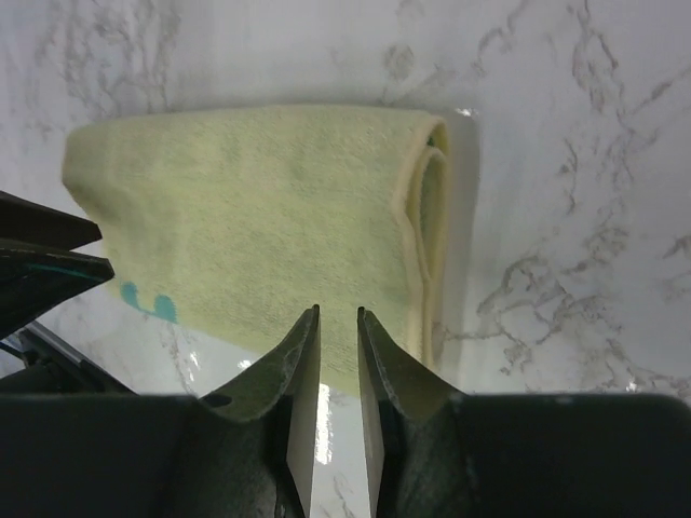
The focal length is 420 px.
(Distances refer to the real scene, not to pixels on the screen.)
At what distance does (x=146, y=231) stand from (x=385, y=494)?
0.238 metres

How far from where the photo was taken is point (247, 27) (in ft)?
0.642

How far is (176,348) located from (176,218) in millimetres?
131

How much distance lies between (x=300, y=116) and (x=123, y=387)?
1.205 ft

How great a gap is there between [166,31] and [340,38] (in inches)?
4.62

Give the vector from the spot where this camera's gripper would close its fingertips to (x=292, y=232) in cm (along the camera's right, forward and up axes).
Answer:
(-2.1, 3.9, 3.3)

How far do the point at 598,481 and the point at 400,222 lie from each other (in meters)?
0.120

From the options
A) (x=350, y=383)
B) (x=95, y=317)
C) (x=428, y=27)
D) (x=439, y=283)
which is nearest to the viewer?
(x=428, y=27)

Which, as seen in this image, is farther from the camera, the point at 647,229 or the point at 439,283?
the point at 439,283

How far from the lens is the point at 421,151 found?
0.141 m

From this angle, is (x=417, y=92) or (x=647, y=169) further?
(x=417, y=92)

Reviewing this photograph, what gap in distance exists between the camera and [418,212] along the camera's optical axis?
14.9 cm

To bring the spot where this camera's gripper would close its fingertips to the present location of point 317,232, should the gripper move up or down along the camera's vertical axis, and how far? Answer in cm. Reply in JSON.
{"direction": "up", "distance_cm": 3.2}

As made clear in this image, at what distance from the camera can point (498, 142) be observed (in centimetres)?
14.6

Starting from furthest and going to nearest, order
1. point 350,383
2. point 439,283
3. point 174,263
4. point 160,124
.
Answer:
1. point 174,263
2. point 160,124
3. point 350,383
4. point 439,283

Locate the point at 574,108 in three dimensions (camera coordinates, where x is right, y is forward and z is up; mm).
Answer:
(72, 130, 47)

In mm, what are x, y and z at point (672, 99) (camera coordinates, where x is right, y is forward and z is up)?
(92, 117, 45)

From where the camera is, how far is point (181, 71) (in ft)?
0.755

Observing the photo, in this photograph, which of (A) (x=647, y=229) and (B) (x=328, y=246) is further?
(B) (x=328, y=246)

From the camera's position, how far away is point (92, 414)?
34mm

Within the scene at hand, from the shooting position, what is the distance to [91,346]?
0.430 metres

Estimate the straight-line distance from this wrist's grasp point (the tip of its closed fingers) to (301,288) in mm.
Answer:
51

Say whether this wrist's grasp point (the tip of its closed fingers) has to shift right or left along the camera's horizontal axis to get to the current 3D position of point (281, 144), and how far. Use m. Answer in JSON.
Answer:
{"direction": "left", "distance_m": 0.023}

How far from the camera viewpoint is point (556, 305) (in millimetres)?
150

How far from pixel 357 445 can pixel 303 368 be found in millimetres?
161

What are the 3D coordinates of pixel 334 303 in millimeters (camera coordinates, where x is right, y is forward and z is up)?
(-4, 188, -19)

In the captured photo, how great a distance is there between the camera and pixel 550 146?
137 millimetres
